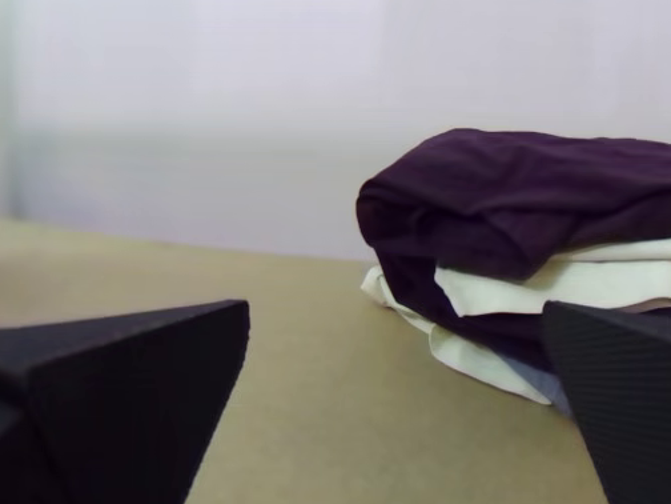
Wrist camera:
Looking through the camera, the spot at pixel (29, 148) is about 736 millimeters away.
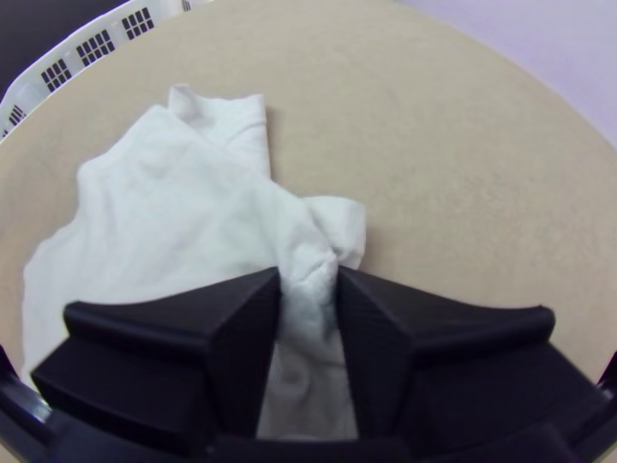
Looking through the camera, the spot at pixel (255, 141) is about 156 millimeters away.
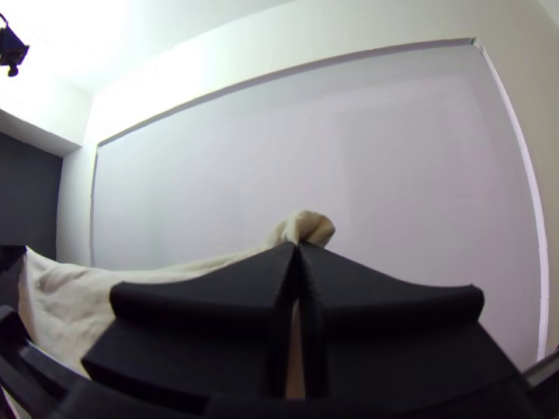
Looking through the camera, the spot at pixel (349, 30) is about 797 millimeters away.
